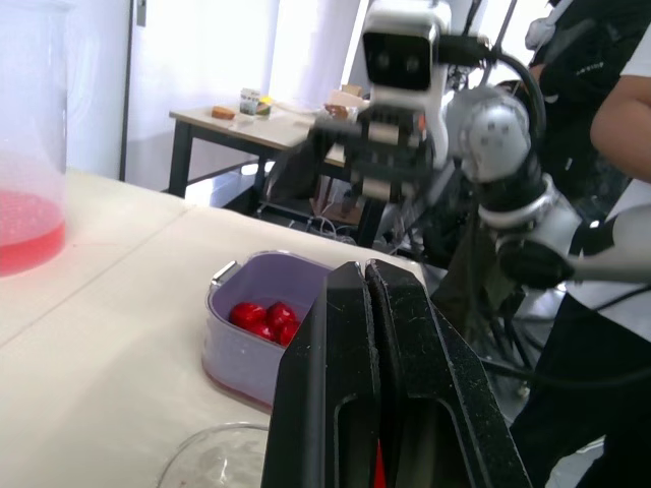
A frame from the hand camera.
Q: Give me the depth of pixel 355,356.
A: 62 millimetres.
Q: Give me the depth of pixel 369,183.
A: 251 millimetres.
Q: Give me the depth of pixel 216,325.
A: 302 millimetres.
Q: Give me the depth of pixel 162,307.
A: 410 millimetres.
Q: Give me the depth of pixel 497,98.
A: 296 millimetres.
